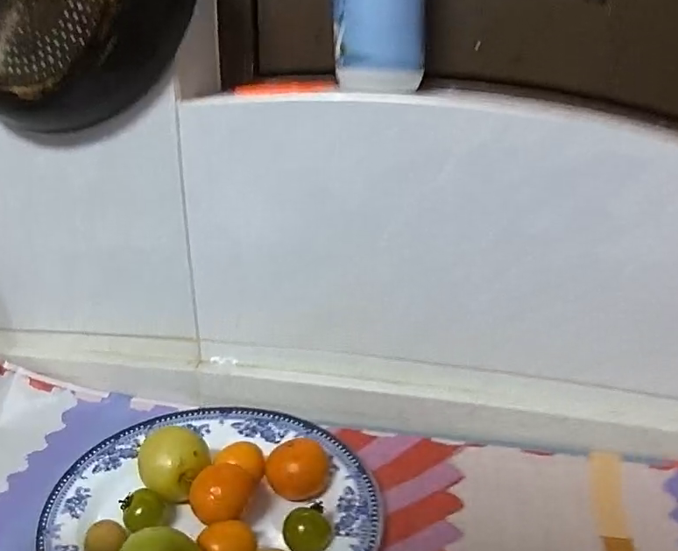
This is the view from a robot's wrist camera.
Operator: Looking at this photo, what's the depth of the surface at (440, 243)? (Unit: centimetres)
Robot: 35.4cm
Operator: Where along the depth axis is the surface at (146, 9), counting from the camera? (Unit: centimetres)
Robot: 30.4cm
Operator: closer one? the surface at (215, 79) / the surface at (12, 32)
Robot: The surface at (12, 32)
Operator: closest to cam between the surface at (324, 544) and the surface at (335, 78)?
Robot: The surface at (324, 544)
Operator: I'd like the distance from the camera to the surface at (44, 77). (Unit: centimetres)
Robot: 31.8cm
